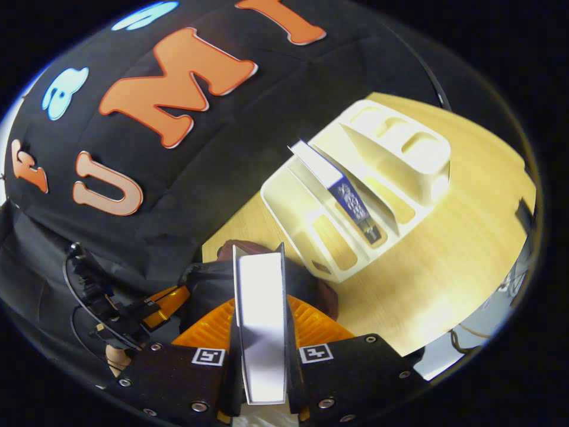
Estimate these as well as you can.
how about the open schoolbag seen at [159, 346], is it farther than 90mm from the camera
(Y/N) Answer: I don't see the open schoolbag anywhere in the frame.
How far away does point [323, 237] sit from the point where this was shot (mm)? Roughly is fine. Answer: 486mm
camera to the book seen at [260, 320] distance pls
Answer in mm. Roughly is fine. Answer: 111mm
